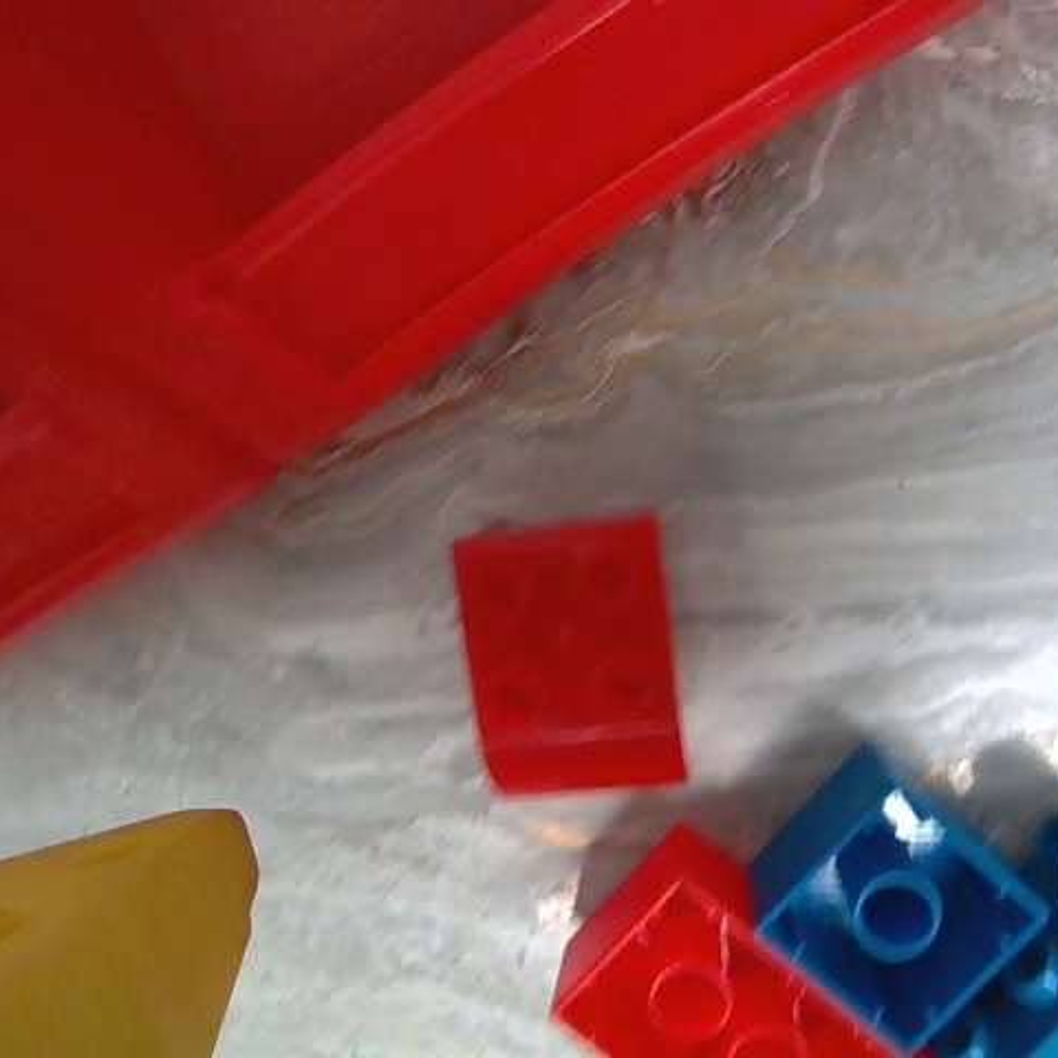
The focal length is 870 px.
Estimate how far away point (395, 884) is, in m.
0.16
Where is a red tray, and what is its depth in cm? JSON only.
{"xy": [217, 221], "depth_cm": 11.8}
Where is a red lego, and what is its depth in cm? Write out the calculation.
Location: (565, 605)
Opposite edges: (554, 527), (585, 787)
Size in pixels = sqrt((585 - 554)**2 + (787 - 527)**2) = 262 px
Real size ~ 4.2 cm
Distance = focal length * real size / size in pixels = 870 * 4.2 / 262 = 13.9 cm
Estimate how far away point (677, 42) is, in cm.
9.9
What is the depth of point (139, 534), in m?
0.12
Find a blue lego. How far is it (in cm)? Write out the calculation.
Location: (878, 891)
Opposite edges: (819, 981), (962, 825)
Size in pixels = sqrt((962 - 819)**2 + (981 - 825)**2) = 212 px
Real size ~ 3.2 cm
Distance = focal length * real size / size in pixels = 870 * 3.2 / 212 = 13.1 cm
